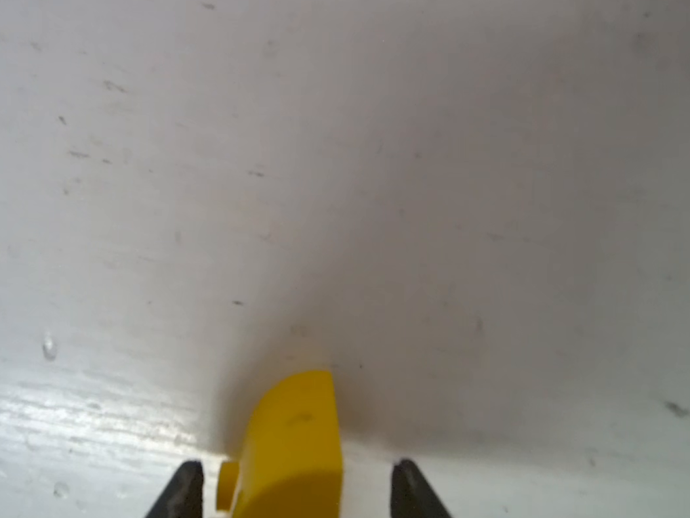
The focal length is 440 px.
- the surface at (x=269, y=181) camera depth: 92 mm
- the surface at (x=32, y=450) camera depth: 100 mm
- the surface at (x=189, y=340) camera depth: 98 mm
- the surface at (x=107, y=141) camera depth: 85 mm
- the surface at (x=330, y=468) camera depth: 78 mm
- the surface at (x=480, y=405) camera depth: 111 mm
